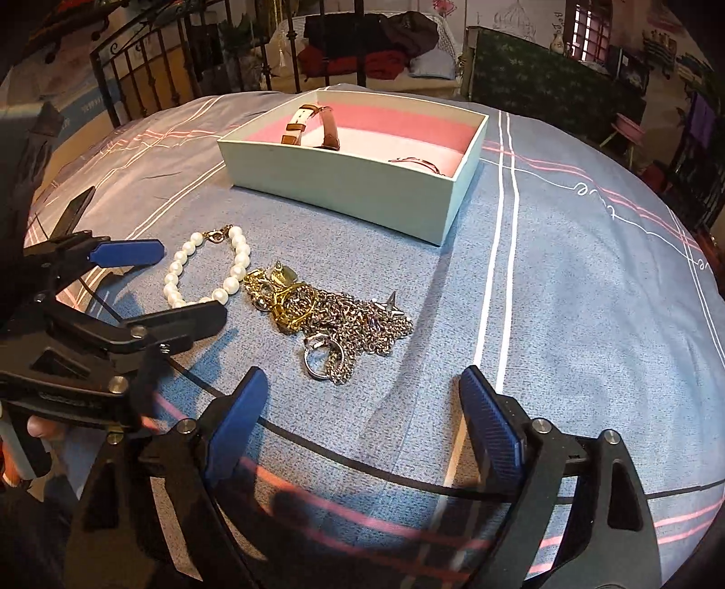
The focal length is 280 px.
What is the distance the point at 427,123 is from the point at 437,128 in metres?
0.012

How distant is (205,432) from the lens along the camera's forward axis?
0.217 feet

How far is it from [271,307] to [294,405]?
0.172 feet

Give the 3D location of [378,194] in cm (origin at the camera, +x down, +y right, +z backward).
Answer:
(-6.0, 1.0, -16.4)

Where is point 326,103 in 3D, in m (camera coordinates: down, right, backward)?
(-0.223, -0.042, -0.274)

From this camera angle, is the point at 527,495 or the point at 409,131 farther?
the point at 409,131

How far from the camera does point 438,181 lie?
0.137 m

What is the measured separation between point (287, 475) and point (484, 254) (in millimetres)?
164

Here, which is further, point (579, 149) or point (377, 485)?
point (579, 149)

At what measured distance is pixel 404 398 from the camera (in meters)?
0.113

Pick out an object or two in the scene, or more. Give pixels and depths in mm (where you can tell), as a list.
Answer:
- watch (313, 127): 292 mm
- bracelet (204, 272)

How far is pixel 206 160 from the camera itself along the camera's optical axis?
294 millimetres

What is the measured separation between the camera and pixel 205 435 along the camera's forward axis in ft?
0.214

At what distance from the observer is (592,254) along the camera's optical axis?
0.538ft

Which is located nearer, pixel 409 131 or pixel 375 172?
pixel 375 172

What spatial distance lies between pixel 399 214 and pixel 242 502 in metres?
0.174

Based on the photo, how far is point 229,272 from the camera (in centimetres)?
16.2

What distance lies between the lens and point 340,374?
0.397 feet
